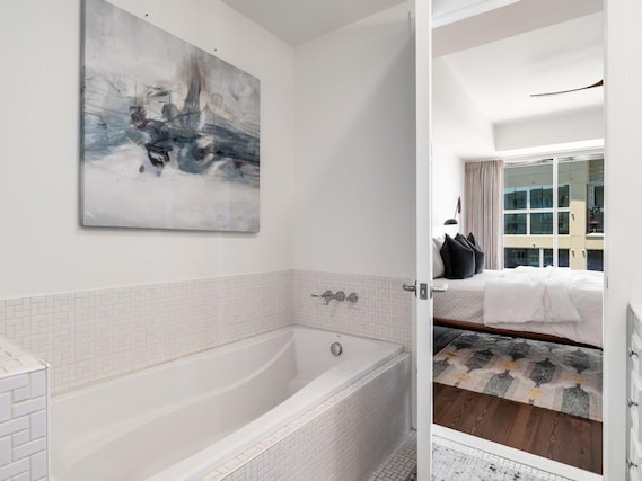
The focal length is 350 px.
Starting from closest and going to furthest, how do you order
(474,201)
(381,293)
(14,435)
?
(14,435) → (381,293) → (474,201)

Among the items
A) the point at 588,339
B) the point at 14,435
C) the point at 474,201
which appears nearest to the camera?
the point at 14,435

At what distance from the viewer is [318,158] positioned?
241 cm

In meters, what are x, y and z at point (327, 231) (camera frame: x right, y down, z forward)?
(0.05, -0.06, 2.38)

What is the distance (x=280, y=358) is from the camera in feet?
7.33

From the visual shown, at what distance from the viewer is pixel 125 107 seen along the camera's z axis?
1.60 m

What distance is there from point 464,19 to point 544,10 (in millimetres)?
431

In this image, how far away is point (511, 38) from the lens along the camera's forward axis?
9.77 ft

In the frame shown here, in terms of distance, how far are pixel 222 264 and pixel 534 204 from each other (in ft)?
18.0

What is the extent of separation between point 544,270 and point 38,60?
14.8ft

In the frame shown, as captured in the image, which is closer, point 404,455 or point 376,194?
point 404,455

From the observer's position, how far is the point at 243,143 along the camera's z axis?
84.6 inches

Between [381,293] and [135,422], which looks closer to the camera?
[135,422]

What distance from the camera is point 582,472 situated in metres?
1.54

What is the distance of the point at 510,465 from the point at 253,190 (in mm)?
2003

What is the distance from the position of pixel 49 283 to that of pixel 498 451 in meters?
2.17

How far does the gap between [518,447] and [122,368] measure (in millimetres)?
1973

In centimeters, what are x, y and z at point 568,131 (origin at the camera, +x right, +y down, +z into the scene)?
(354, -157, 486)

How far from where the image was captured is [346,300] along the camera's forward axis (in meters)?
2.26

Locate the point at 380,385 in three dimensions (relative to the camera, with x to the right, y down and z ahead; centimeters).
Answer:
(30, 71, 171)

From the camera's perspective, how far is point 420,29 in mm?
1352

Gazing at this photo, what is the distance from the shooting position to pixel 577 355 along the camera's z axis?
2.97m

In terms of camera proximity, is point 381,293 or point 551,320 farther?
point 551,320
